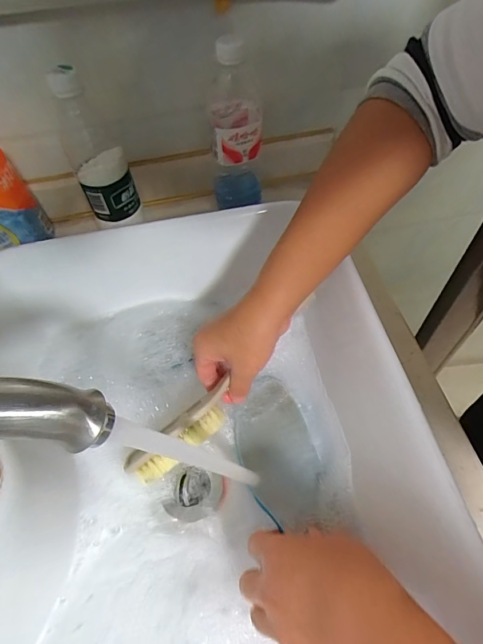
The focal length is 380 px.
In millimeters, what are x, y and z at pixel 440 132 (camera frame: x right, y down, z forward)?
(149, -142, 287)

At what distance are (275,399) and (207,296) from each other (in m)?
0.137

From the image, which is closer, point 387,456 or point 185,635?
point 185,635

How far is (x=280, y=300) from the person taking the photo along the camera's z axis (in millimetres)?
304

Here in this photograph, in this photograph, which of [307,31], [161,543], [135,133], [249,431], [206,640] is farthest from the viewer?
[135,133]

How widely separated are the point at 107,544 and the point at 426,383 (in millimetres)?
350

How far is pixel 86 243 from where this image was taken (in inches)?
15.22

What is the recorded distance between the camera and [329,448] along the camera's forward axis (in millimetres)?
348

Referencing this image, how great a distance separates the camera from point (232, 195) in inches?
20.53

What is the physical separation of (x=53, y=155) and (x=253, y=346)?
0.438 metres

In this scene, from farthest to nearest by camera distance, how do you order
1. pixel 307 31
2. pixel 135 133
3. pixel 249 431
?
pixel 135 133
pixel 307 31
pixel 249 431

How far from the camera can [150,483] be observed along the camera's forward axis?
33.7 cm

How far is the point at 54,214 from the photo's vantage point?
1.864ft

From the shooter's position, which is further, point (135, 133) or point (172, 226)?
point (135, 133)

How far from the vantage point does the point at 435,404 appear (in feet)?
1.329

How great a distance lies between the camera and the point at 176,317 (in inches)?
16.20

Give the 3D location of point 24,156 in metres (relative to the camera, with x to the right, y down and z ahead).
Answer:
(-0.299, -0.228, 0.528)

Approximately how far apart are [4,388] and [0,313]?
0.814ft

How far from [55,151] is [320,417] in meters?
0.497

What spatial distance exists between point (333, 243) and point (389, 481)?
206 mm

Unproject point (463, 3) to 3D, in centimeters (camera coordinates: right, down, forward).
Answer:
(14.8, -21.1, 25.4)

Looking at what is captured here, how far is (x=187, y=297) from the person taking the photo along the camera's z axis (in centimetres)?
43.0

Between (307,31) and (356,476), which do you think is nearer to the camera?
(356,476)
